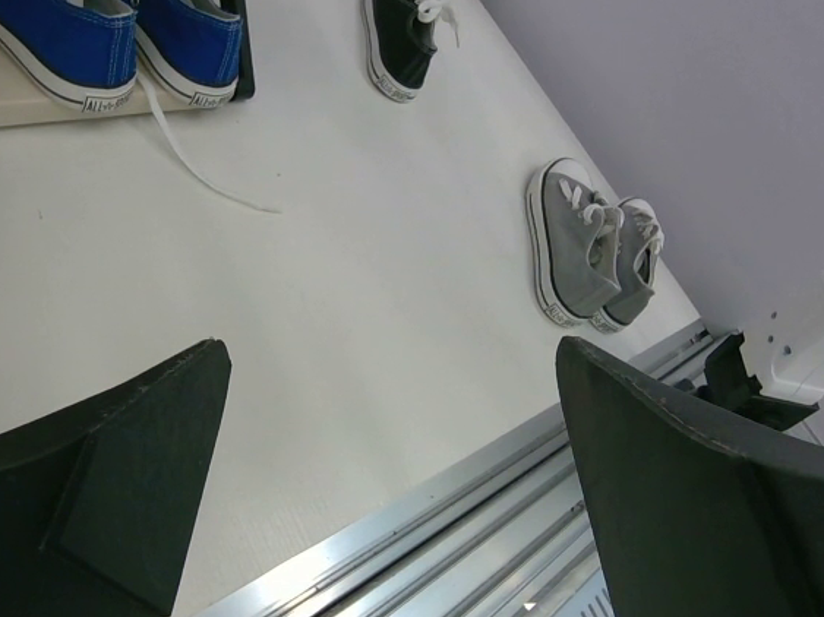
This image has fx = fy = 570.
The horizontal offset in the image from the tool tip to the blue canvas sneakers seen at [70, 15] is 20.8 centimeters to the left.
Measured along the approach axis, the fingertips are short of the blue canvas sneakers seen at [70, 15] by 28.4 centimeters.
